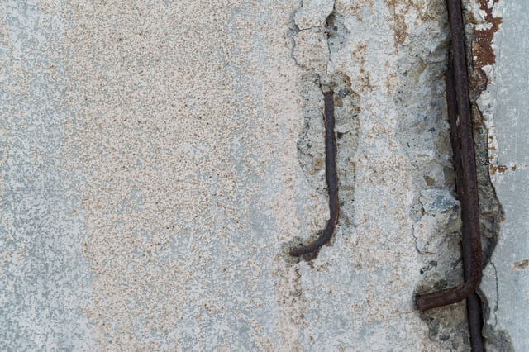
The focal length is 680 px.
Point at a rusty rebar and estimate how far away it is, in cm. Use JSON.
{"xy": [328, 179], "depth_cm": 65.0}
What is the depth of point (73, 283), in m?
0.630
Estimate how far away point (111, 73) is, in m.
0.635
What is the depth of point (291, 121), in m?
0.647
